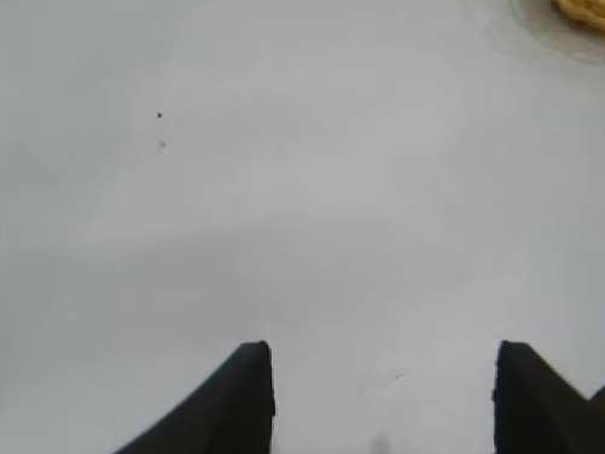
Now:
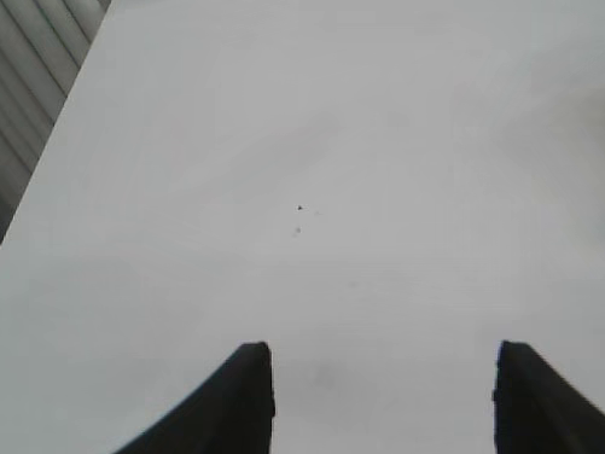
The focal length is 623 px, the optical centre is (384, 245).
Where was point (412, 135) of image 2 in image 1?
[278, 5]
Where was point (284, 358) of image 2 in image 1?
[175, 295]
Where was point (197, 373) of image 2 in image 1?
[79, 329]
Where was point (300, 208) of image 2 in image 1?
[159, 116]
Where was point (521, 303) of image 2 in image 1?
[424, 190]
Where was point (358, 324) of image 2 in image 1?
[252, 243]
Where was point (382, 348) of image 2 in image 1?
[283, 265]
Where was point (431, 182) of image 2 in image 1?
[309, 62]
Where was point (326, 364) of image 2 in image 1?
[224, 293]
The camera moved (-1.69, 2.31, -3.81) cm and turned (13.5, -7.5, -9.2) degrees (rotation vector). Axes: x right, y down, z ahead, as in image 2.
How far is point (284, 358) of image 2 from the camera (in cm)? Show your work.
Match in image 1: (175, 295)
Lens distortion: small
Without the rotation = (175, 295) rotated by (-13.5, 7.5, 9.2) degrees = (239, 415)
Parallax in y = 415 - 358 = 57 px
Pixels from centre = 415 - 245 = 170 px
Depth = (focal length * move down - pixels from centre * move ahead) / parallax = (623 * 2.31 - 170 * (-3.81)) / 57 = (1439.13 - (-647.7)) / 57 = 2086.83 / 57 = 36.6 cm
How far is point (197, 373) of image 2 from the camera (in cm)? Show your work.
Match in image 1: (79, 329)
Lens distortion: small
Without the rotation = (79, 329) rotated by (-13.5, 7.5, 9.2) degrees = (141, 432)
Parallax in y = 432 - 373 = 59 px
Pixels from centre = 432 - 245 = 187 px
Depth = (focal length * move down - pixels from centre * move ahead) / parallax = (623 * 2.31 - 187 * (-3.81)) / 59 = (1439.13 - (-712.47)) / 59 = 2151.6 / 59 = 36.5 cm
